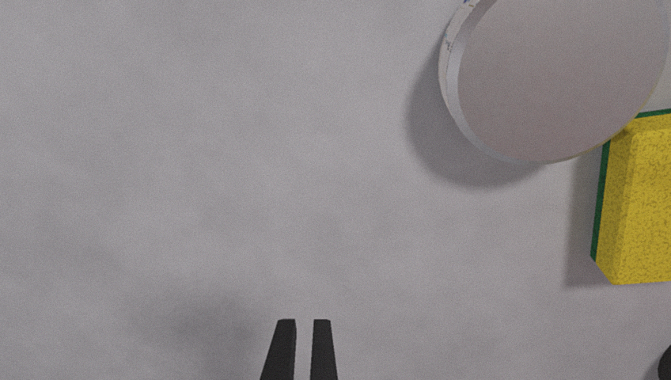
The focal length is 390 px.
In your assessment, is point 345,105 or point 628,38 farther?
point 345,105

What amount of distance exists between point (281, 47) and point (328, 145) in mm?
57

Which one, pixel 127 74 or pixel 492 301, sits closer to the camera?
pixel 127 74

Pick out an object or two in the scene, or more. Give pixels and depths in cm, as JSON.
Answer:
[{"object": "sponge", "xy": [635, 203], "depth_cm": 19.0}, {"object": "can", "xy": [550, 73], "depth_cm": 15.9}]

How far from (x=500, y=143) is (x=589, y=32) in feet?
0.172

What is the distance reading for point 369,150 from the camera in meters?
0.220

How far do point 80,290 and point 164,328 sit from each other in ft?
0.223

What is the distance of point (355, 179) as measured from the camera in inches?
9.02

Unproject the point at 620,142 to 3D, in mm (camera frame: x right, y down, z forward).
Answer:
(136, -23, 187)

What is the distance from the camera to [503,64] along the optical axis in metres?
0.159

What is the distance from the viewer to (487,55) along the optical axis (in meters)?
0.158

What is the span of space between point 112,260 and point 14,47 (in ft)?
0.471

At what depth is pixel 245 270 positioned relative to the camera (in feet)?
0.885

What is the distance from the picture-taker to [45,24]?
8.09 inches

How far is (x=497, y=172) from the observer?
21.9cm

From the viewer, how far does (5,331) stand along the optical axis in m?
0.327

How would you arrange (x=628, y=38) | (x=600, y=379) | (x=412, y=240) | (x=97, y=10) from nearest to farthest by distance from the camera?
(x=628, y=38), (x=97, y=10), (x=412, y=240), (x=600, y=379)

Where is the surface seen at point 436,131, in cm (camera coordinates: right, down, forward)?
(5.4, -3.2, 21.1)
